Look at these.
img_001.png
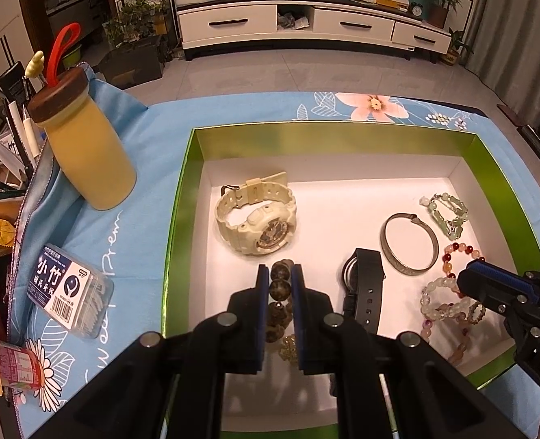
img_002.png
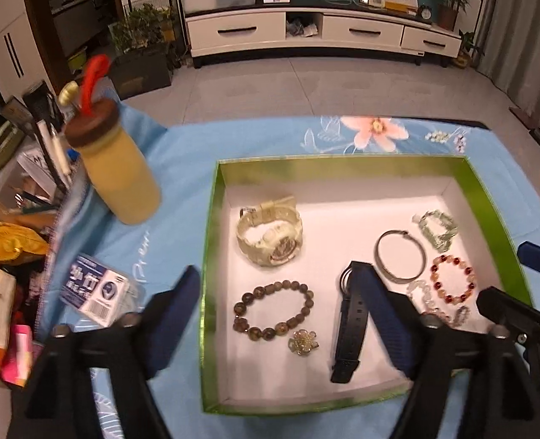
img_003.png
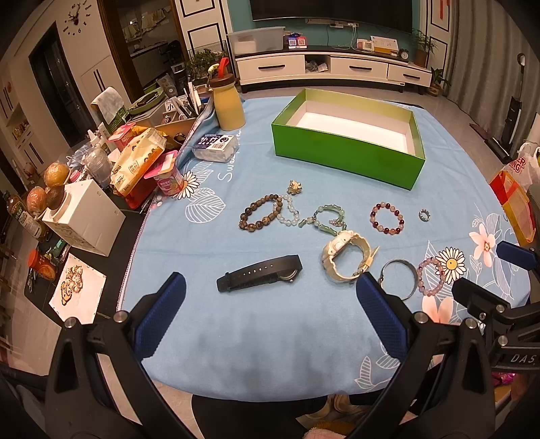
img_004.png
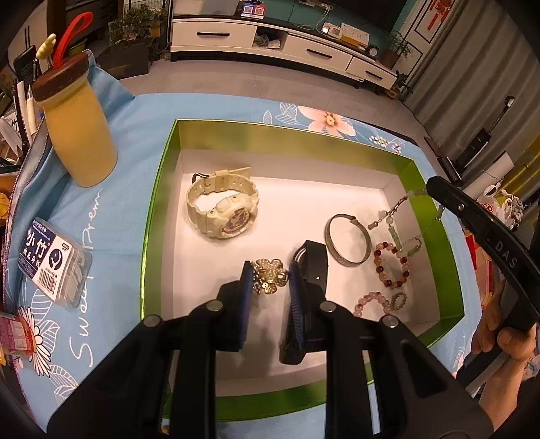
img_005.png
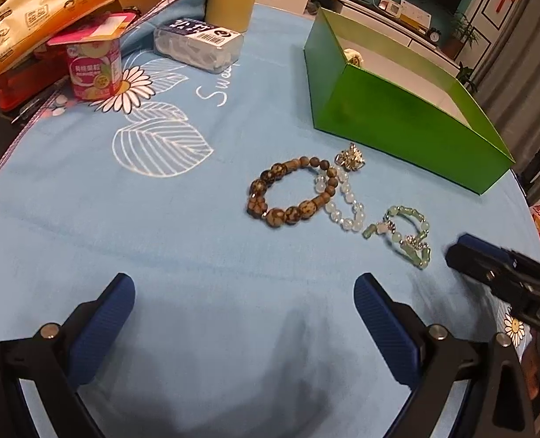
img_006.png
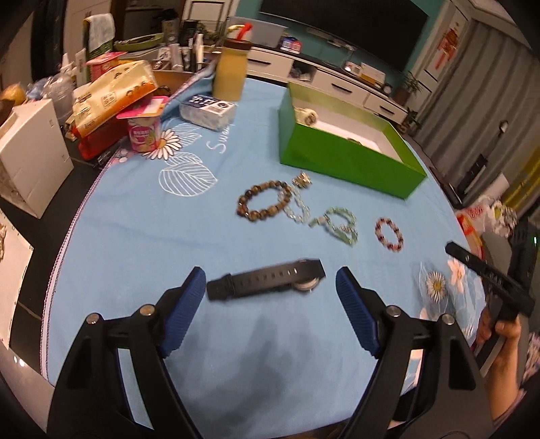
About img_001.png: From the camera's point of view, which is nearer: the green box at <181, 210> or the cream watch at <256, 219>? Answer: The green box is in front.
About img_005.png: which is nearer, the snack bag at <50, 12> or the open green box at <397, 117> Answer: The snack bag is in front.
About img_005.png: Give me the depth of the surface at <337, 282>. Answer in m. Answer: It's 0.17 meters away.
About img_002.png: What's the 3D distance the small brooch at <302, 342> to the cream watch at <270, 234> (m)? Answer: Estimated: 0.10 meters.
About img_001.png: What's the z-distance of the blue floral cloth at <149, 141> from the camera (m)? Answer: The camera is 0.27 meters from the blue floral cloth at <149, 141>.
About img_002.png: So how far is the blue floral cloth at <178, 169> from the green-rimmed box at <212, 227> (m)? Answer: My estimate is 0.16 meters.
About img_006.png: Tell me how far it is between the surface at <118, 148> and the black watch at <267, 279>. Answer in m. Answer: About 0.27 meters, straight-line.
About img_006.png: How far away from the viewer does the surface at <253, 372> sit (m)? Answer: It's about 0.14 meters away.
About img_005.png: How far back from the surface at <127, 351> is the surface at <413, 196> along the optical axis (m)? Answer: 0.13 meters.
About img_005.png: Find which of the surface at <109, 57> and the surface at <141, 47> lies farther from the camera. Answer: The surface at <141, 47> is farther.
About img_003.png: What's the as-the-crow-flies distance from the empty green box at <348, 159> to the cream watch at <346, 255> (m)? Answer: About 0.17 meters apart.
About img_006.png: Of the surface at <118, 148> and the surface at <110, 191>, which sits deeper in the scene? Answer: The surface at <118, 148> lies farther out.
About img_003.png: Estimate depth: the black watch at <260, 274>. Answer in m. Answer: I'd estimate 0.24 meters.
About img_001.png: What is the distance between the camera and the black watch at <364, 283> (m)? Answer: The black watch at <364, 283> sits about 0.16 meters away.
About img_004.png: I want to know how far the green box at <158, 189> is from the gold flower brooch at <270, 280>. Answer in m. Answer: Somewhere around 0.09 meters.
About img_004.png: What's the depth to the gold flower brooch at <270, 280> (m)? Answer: Around 0.12 meters.
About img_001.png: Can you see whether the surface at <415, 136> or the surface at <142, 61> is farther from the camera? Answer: The surface at <142, 61>, by depth.
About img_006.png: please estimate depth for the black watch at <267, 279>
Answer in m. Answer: Looks like 0.17 meters.
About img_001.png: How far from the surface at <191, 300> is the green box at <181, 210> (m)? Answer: I get 0.06 meters.
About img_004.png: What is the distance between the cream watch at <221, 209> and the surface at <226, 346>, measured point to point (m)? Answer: 0.10 meters
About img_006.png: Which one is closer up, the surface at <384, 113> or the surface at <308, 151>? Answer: The surface at <308, 151> is in front.
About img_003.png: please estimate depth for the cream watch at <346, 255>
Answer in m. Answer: Maybe 0.26 meters.
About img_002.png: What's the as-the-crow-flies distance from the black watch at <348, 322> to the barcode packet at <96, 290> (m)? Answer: approx 0.23 meters
